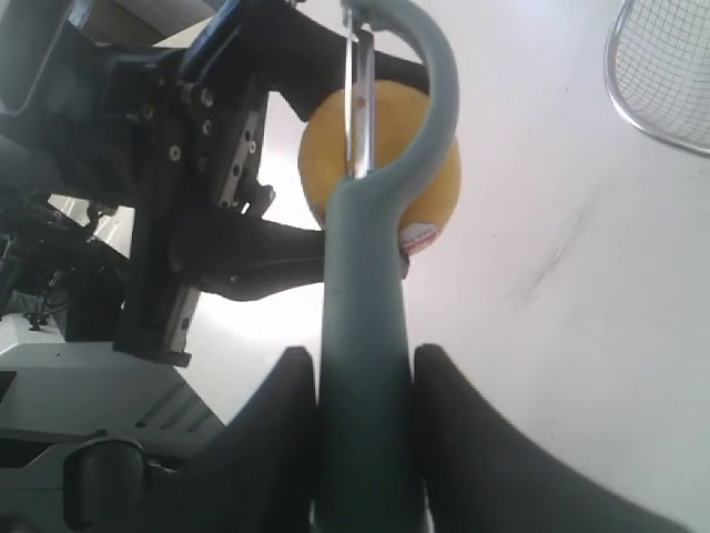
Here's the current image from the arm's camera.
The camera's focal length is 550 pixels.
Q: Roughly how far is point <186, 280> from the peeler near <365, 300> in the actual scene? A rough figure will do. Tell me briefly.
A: About 12 cm, straight-line.
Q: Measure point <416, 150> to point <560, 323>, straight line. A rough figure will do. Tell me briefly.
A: ~28 cm
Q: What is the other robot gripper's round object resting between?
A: Between the black gripper's fingers.
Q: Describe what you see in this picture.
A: A grey-green handled peeler is held in front of the camera by dark gripper fingers, while another black robot gripper holds a round orange-yellow object over a white surface, with part of a mesh strainer at the upper right.
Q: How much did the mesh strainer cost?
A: Can't tell from the photo.
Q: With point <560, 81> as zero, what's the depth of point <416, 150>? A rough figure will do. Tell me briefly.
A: Something like -33 cm.
